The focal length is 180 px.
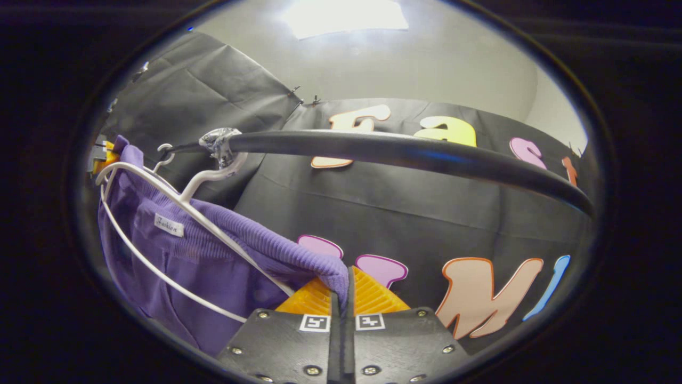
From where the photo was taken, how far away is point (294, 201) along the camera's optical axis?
1.692ft

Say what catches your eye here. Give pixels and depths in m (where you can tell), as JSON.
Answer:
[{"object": "white hanger", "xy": [184, 200]}, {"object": "ceiling light", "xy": [343, 13]}, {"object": "black rail", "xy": [405, 154], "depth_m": 0.074}]

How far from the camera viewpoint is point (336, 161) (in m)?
0.543

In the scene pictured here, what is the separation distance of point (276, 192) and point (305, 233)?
0.208 m

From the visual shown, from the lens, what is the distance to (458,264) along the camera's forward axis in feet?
0.870

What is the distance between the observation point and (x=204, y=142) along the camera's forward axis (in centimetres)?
12.3

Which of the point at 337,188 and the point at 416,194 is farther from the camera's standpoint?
the point at 337,188

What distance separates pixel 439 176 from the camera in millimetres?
400

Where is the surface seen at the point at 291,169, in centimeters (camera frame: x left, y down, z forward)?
(18.3, -11.0, 59.3)

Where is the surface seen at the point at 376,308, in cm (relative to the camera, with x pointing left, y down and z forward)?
(-1.9, 7.1, 7.5)

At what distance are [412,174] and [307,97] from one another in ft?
2.900

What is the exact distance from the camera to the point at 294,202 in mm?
515

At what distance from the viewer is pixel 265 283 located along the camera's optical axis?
12.4 cm

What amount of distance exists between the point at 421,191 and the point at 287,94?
0.884 metres

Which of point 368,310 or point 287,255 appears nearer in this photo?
point 368,310

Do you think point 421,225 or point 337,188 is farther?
point 337,188

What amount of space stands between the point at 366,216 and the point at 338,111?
602mm

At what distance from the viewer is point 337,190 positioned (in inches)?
19.09
